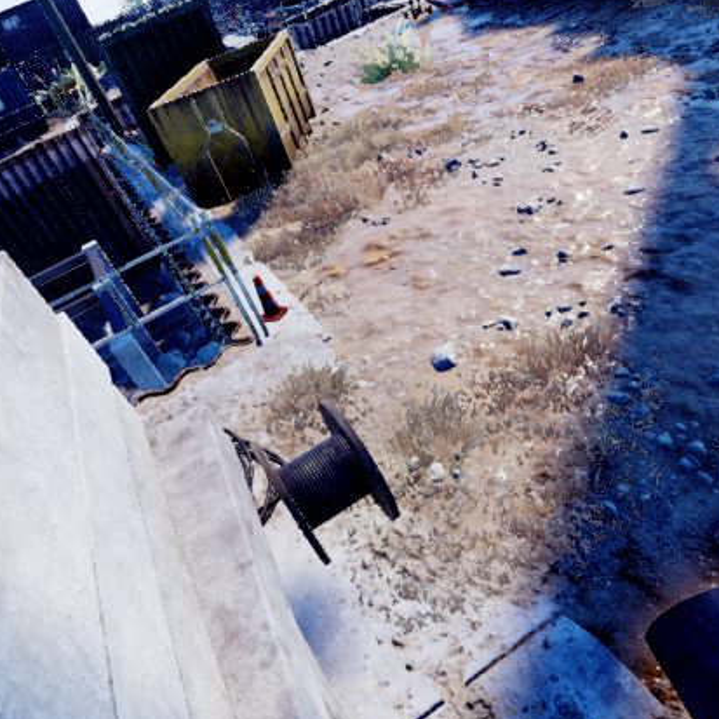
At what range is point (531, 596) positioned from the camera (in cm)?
285

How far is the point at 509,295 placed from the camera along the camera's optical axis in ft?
17.0

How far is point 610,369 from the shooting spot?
12.9 feet

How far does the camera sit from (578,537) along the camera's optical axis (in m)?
3.00

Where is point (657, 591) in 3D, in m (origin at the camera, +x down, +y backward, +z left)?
(1.18, -2.66, -1.51)

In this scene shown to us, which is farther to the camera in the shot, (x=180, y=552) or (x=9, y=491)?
(x=180, y=552)

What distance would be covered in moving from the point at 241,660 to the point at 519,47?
1358 centimetres

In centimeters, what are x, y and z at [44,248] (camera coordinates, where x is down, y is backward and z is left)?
(-481, -2638, 1412)

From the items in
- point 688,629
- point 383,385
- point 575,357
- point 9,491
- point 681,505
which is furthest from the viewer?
point 383,385

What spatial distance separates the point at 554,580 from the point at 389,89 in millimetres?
12578

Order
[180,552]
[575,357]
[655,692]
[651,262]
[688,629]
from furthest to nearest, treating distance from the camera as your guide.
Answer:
1. [651,262]
2. [575,357]
3. [655,692]
4. [688,629]
5. [180,552]

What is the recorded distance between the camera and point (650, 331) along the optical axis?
421cm

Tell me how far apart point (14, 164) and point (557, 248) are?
26147 millimetres

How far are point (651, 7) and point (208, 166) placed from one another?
29.1ft

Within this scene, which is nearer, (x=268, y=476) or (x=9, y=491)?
(x=9, y=491)

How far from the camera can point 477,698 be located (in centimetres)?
254

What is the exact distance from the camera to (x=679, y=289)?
4480 mm

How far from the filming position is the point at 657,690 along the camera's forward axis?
2.34 metres

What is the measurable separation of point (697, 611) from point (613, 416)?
1.63 m

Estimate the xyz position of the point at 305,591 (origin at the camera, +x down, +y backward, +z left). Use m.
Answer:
(1.46, -3.34, 0.33)

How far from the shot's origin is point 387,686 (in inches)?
107

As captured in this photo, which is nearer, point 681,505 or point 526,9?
point 681,505

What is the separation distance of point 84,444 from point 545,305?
4175 mm
